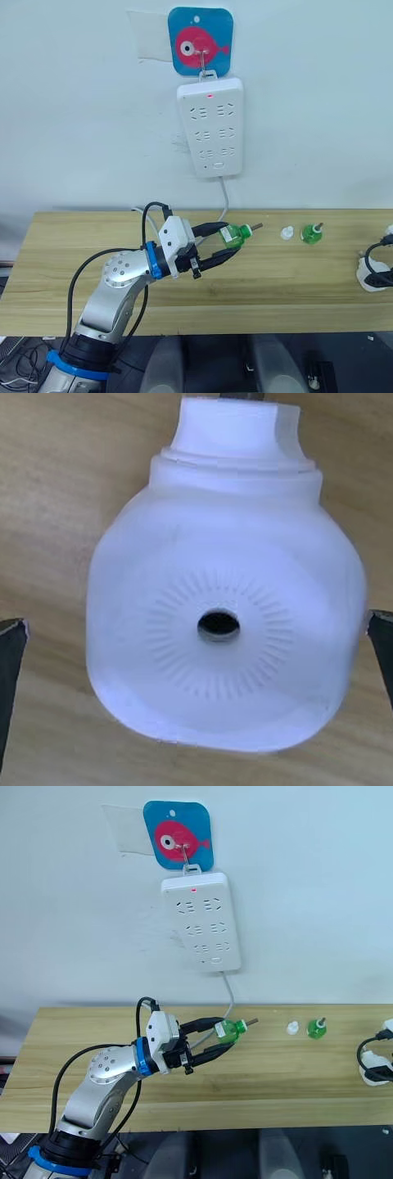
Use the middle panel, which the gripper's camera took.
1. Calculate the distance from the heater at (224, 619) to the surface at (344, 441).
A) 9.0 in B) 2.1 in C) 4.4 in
B
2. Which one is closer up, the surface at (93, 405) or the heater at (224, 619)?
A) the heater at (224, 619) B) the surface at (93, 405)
A
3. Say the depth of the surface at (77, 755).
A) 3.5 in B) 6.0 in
B
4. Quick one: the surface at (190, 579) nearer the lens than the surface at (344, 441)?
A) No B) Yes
B
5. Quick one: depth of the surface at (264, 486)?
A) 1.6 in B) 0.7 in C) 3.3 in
C
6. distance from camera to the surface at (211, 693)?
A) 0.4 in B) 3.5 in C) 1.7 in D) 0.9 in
B
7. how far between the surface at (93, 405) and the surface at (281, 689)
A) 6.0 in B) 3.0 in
B
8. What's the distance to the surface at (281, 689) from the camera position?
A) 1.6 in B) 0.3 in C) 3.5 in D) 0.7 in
C
